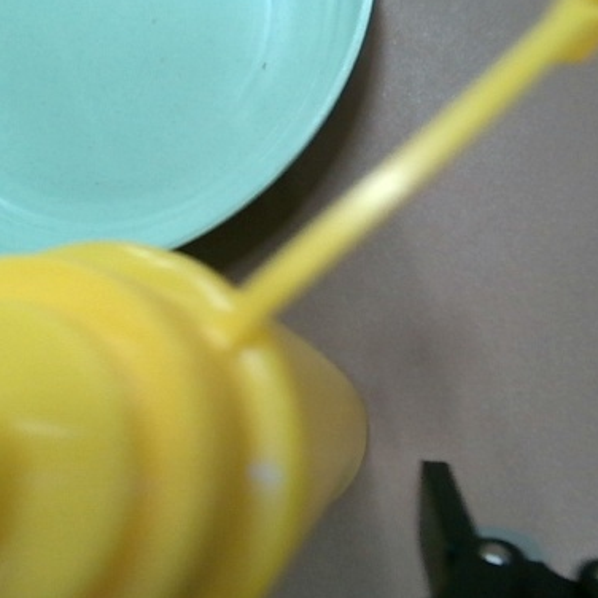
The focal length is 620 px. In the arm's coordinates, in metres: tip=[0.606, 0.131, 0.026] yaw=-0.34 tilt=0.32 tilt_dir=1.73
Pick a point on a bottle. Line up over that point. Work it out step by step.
Bottle: at (58, 436)
Where the gripper would land: (310, 469)
Error right in the picture ≈ 0.003 m
Error up in the picture ≈ 0.025 m
Picture right, in the arm's axes = (cos(yaw), sin(yaw)) = (cos(-0.34), sin(-0.34)) = (0.943, -0.333)
Picture up, in the arm's axes = (-sin(yaw), cos(yaw)) = (0.333, 0.943)
Move = error right · picture right + error up · picture up = 0.003 · (0.943, -0.333) + 0.025 · (0.333, 0.943) = (0.011, 0.023) m
New position = tip + move = (0.606, 0.131) + (0.011, 0.023) = (0.617, 0.154) m
Distance to move = √(0.011² + 0.023²) = 0.025 m
Already lined up (within 0.02 m)? 0.025 ≥ 0.02, so no
